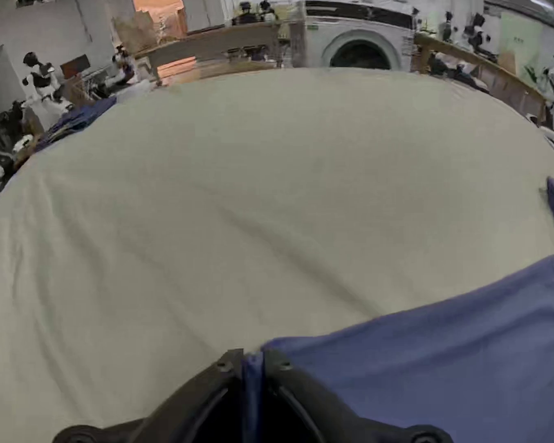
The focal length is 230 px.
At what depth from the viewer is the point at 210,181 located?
0.25 metres

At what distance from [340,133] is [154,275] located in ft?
0.98

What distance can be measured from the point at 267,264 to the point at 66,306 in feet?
0.63

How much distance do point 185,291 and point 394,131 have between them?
1.205 ft

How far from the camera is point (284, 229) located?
7.80 inches

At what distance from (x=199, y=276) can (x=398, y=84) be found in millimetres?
734

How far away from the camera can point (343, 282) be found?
162mm

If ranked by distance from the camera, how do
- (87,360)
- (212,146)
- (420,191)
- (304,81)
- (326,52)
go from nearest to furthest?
(87,360)
(420,191)
(212,146)
(304,81)
(326,52)

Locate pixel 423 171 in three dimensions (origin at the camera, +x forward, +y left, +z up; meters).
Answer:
(0.257, -0.185, 0.067)

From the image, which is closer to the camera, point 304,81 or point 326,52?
point 304,81

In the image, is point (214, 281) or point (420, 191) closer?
point (214, 281)

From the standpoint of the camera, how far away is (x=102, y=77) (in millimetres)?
2490

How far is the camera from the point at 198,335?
137 millimetres

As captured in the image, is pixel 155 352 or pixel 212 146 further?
pixel 212 146

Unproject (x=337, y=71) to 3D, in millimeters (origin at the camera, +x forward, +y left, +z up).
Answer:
(649, -206, 485)

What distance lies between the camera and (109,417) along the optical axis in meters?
0.09

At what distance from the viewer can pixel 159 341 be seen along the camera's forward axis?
0.433ft

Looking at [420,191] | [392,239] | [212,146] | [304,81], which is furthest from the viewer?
[304,81]

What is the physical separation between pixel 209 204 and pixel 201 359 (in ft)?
0.48

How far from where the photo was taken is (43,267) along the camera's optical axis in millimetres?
174

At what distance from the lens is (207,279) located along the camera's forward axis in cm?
16.7

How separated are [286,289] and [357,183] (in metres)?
0.14

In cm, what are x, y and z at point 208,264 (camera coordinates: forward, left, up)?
(17.6, 5.4, -3.3)
